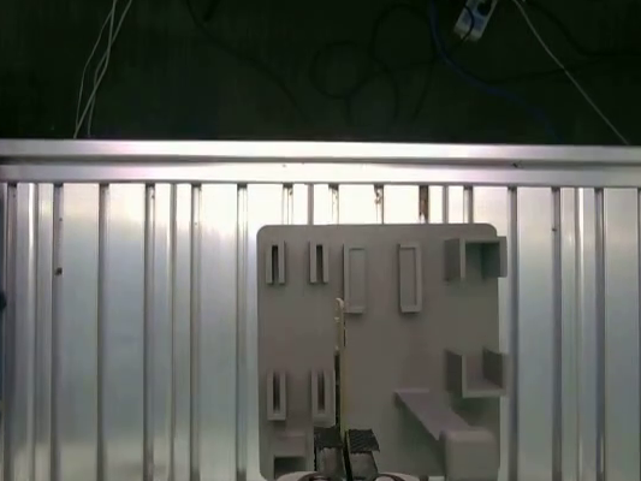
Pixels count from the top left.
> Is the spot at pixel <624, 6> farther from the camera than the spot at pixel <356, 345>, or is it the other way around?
That's the spot at pixel <624, 6>.
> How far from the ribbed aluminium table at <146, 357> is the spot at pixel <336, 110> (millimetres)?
Somewhere around 990 millimeters.
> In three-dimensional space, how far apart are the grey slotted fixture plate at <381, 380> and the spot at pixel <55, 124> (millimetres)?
Roughly 1191 millimeters in a straight line.
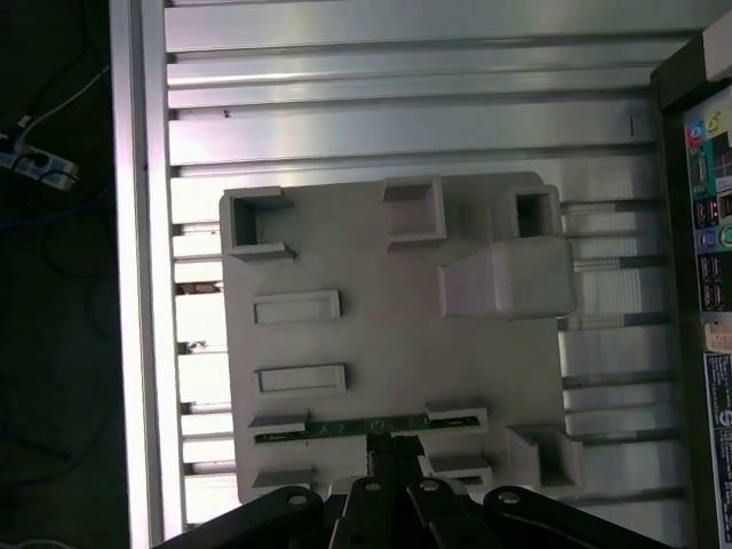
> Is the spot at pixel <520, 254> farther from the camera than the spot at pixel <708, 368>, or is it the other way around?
That's the spot at pixel <708, 368>.
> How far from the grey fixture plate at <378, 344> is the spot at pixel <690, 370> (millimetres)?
Somewhere around 203 millimeters.
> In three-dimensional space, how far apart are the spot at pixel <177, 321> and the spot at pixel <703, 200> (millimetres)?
Roughly 348 millimeters in a straight line.
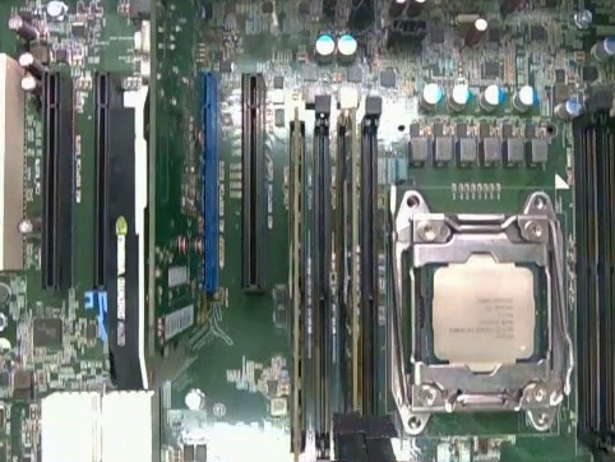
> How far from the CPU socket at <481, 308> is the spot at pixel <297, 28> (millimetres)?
Somewhere around 143 millimeters.
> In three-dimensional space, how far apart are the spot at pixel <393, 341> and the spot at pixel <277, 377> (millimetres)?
Roughly 51 millimeters in a straight line.
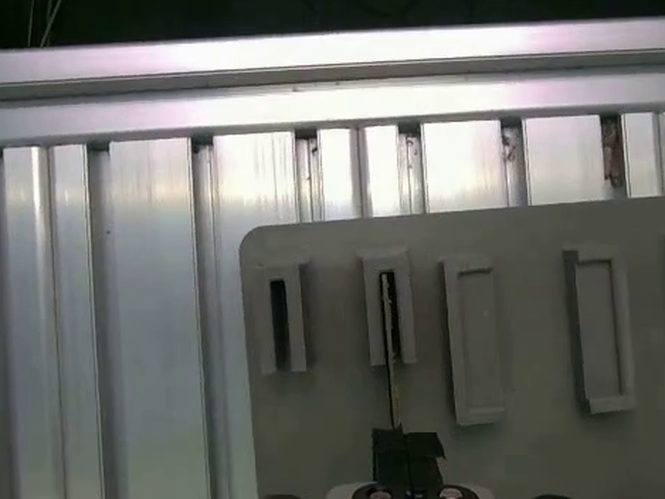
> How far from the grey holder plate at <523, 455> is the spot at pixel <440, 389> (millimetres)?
Somewhere around 40 millimeters.
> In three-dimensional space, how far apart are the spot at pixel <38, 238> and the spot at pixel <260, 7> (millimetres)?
Roughly 935 millimeters in a straight line.
